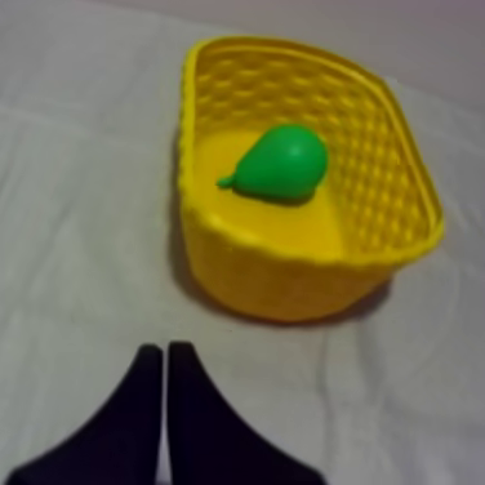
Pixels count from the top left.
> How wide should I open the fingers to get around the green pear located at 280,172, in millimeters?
~71mm.
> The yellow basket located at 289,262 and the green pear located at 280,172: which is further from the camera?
The green pear.
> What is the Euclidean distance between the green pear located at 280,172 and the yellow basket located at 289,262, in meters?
~0.145m.
